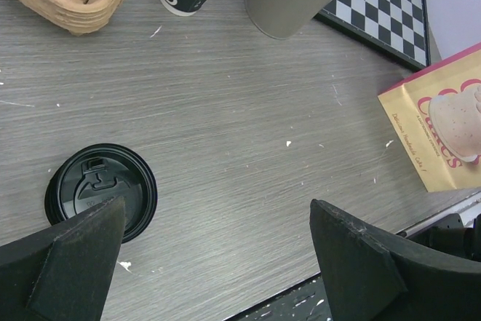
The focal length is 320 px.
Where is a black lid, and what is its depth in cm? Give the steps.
Pixel: (105, 172)
Endpoints: (53, 176), (156, 202)
Size in pixels = √((156 - 53)² + (202 - 176)²) = 106 px
Physical size ≈ 9.4 cm
Distance from the camera = focal length × physical size / size in pixels = 320 × 9.4 / 106 = 28.4 cm
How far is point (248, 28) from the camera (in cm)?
48.2
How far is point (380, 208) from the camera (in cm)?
53.0
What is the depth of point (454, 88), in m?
0.481
